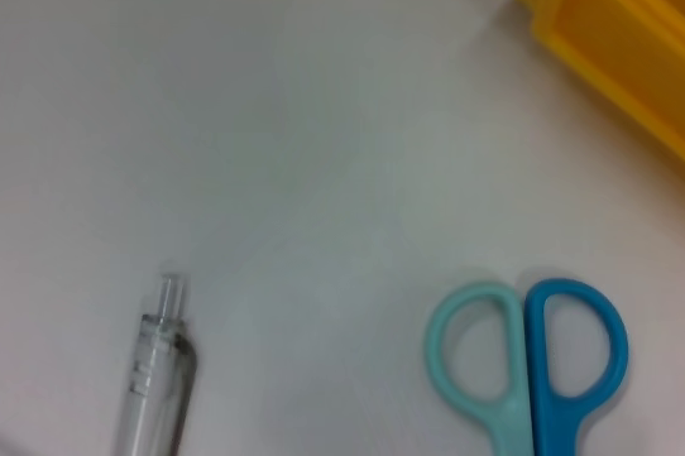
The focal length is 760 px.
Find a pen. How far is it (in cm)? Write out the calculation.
Location: (153, 402)
Endpoints: (129, 381), (190, 395)
Apparent span = √((190 − 129)² + (395 − 381)²) = 63 px
True span ≈ 1.5 cm
Depth = focal length × true span ÷ apparent span = 760 × 1.5 ÷ 63 = 18.1 cm
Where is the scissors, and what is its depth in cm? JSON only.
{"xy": [523, 361], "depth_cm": 19.8}
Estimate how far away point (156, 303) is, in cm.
20.4
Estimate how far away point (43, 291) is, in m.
0.204
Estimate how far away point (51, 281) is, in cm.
20.5
